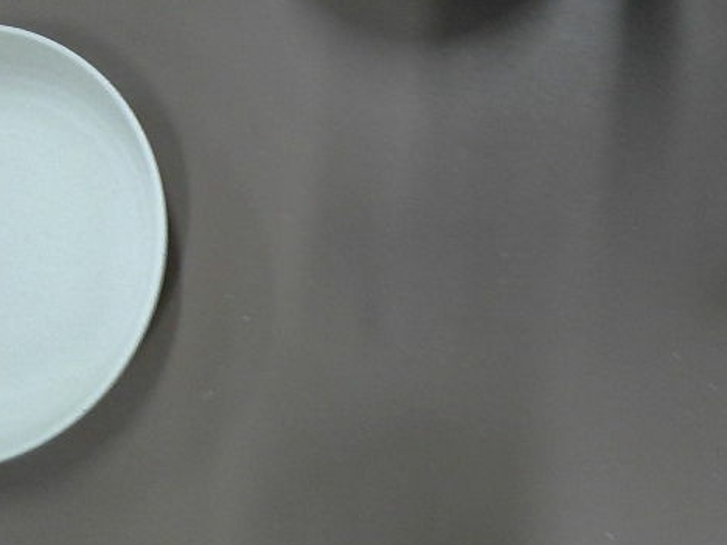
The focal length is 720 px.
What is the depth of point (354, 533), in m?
0.31
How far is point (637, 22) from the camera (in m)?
0.32
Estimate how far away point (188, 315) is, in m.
0.33
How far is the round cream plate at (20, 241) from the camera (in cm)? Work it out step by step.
Physical span ≈ 18.7 cm
Edges: (39, 34), (39, 446)
Span in the image = 446 - 34 = 412 px
Depth = focal length * physical span / span in the image = 720 * 18.7 / 412 = 32.7 cm
